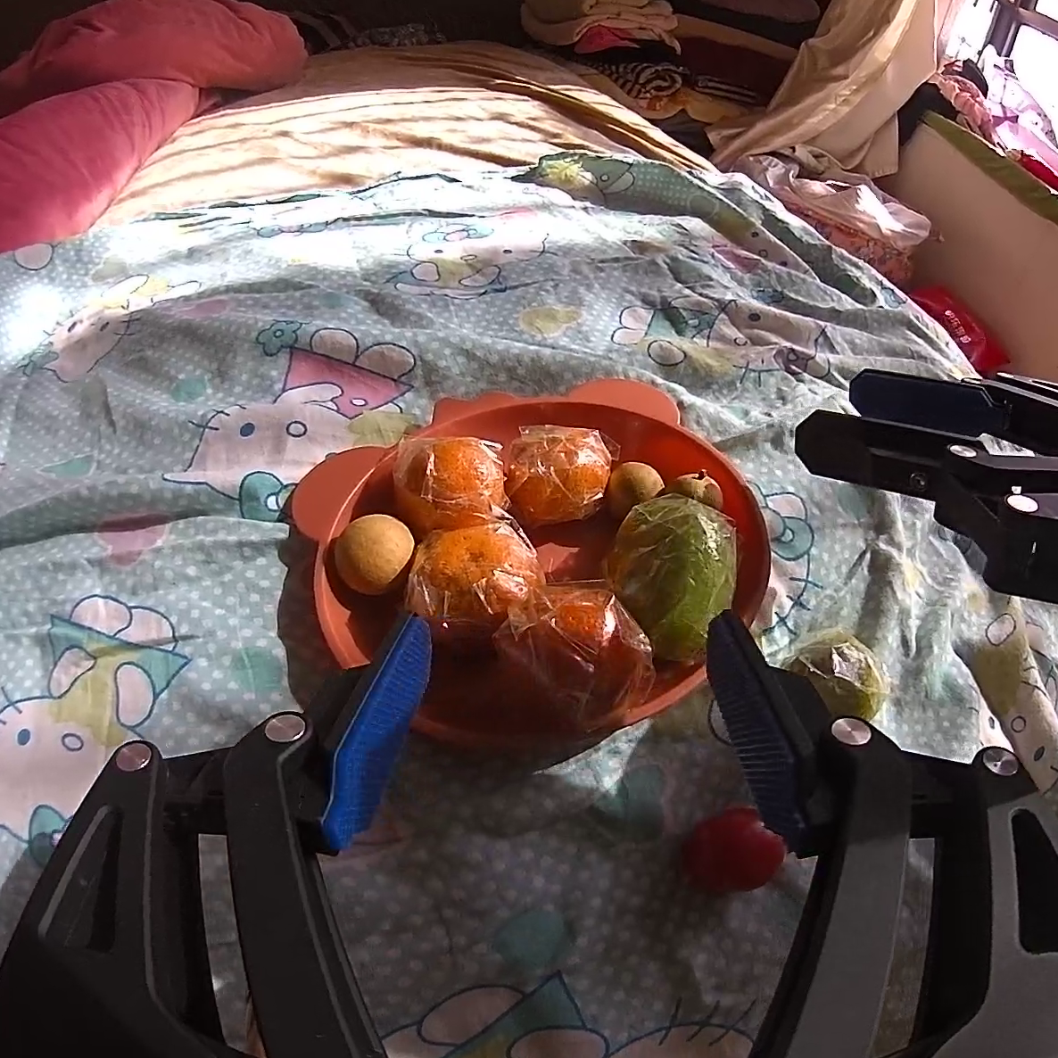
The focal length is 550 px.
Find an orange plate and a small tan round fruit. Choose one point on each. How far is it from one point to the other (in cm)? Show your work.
Orange plate: pixel (359, 624), depth ≈ 16.3 cm
Small tan round fruit: pixel (375, 553), depth ≈ 16.4 cm
Difference across the image ≈ 2.3 cm
Depth difference = 16.4 - 16.3 = 0.1 cm
Total distance = √(difference across the image² + depth difference²) = √(2.3² + 0.1²) = 2.3 cm
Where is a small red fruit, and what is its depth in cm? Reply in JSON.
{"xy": [731, 848], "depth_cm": 13.1}
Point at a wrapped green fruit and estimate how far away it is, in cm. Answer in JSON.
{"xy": [676, 575], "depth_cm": 15.7}
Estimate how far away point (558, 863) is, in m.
0.14
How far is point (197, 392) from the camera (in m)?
0.21
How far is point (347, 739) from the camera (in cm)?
7.1
